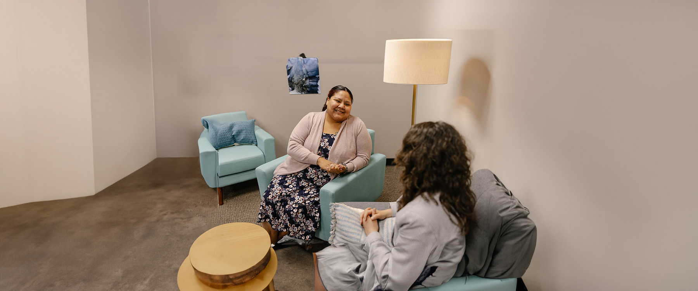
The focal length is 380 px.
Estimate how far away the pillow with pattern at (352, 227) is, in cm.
201.2
